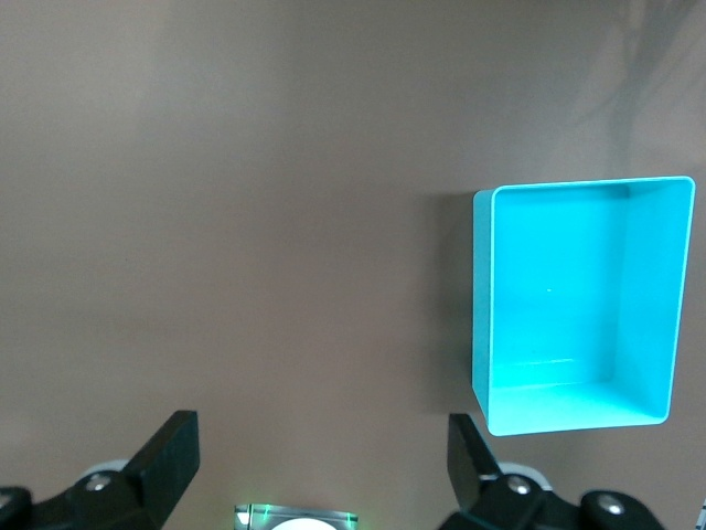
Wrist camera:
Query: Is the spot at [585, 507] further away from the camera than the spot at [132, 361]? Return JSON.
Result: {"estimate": false}
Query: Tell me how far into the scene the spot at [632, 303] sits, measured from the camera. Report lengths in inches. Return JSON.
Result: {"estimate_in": 21.9}
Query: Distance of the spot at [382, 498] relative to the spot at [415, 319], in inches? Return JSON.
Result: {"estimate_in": 11.2}
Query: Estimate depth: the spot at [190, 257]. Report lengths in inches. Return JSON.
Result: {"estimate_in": 21.4}
